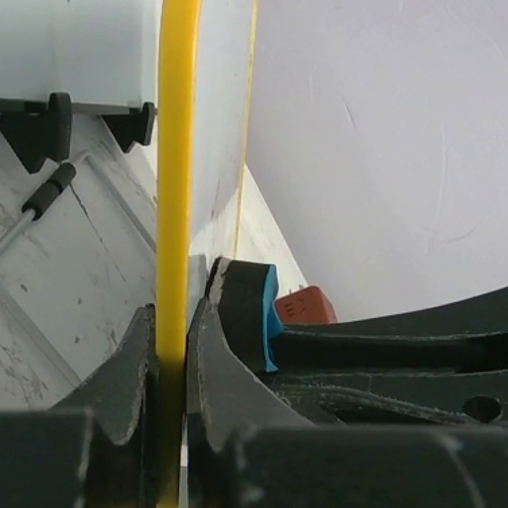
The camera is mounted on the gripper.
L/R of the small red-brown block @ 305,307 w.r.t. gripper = right
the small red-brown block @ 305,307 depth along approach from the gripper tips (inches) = 9
